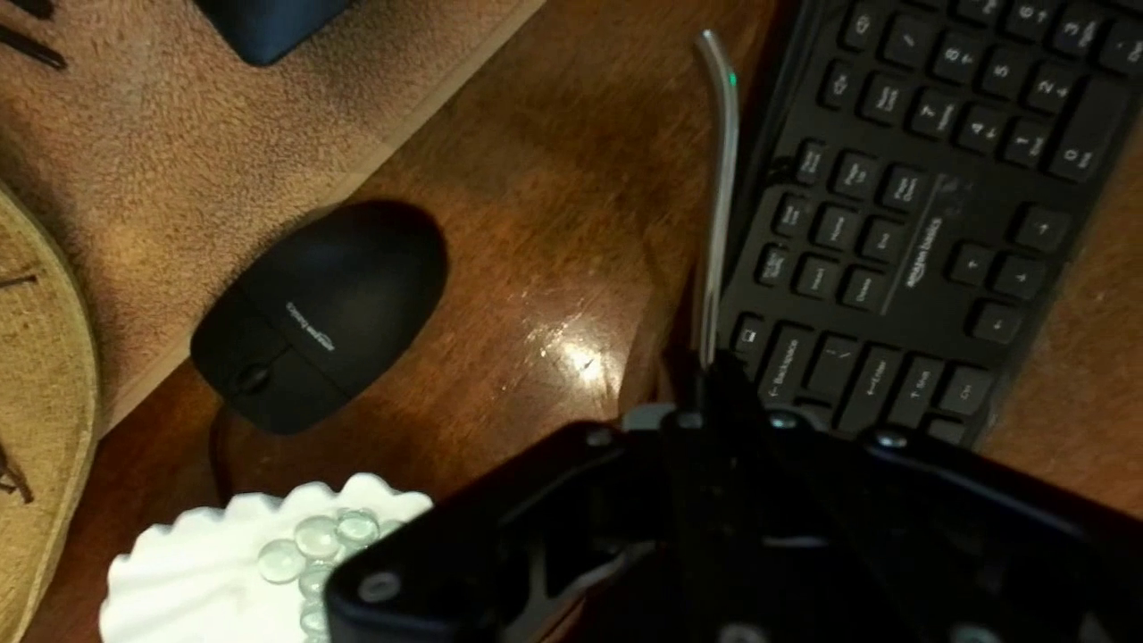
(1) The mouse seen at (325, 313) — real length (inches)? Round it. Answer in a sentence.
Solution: A ruler laid along the mouse seen at (325, 313) would read about 4 inches.
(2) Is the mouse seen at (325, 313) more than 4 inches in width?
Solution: no
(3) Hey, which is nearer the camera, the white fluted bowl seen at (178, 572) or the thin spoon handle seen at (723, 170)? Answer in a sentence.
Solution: Between the thin spoon handle seen at (723, 170) and the white fluted bowl seen at (178, 572), the nearer to the camera turns out to be the thin spoon handle.
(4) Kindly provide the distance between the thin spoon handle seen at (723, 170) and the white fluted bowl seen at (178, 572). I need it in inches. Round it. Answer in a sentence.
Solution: A straight line from the thin spoon handle seen at (723, 170) to the white fluted bowl seen at (178, 572) would be 10 inches long.
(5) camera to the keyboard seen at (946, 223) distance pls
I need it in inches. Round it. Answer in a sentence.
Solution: Seen from the camera, the keyboard seen at (946, 223) lies at a depth of 10 inches.
